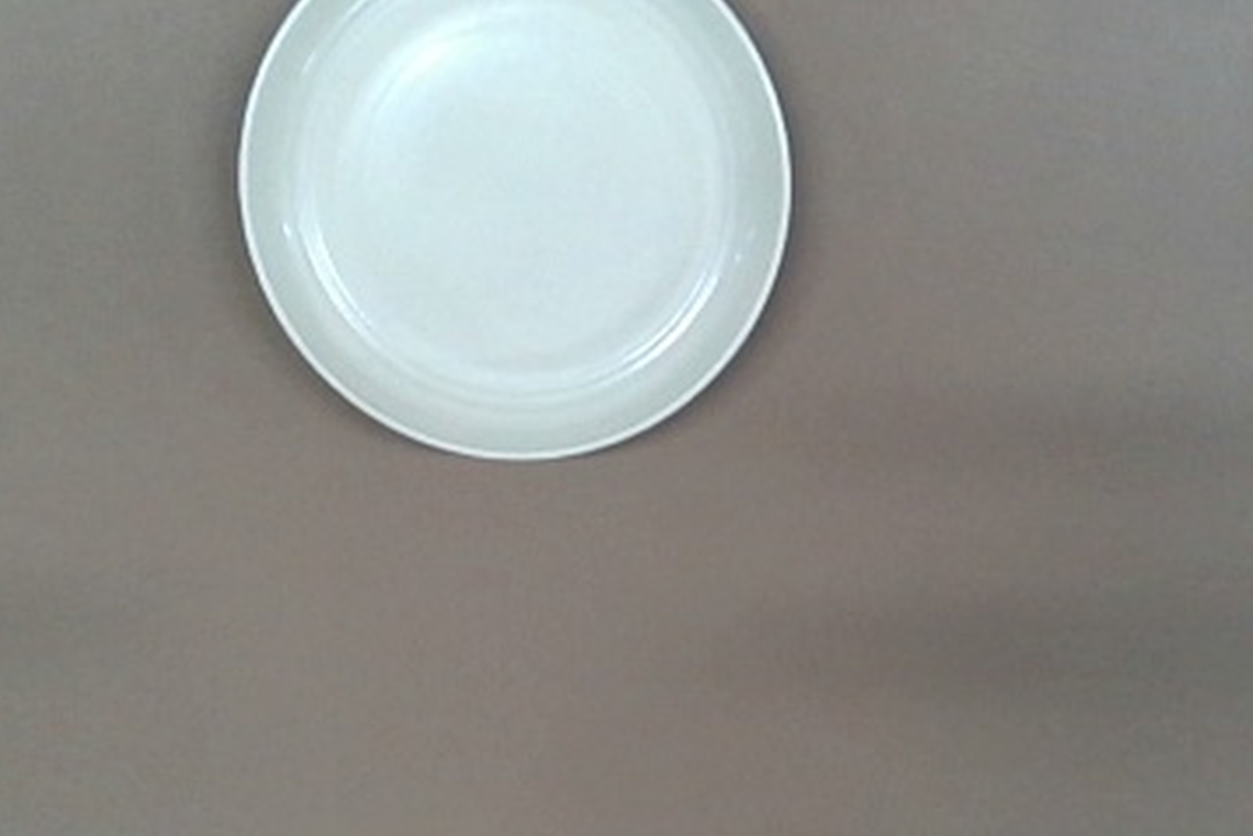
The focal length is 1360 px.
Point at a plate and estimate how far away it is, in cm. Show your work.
Location: (519, 183)
Opposite edges: (239, 180), (789, 180)
Size in pixels = 789 − 239 = 550 px
True size ≈ 19.9 cm
Depth = focal length × true size / size in pixels = 1360 × 19.9 / 550 = 49.2 cm
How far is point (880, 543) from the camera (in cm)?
56.1
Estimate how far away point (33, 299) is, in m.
0.518
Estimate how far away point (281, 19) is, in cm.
49.2
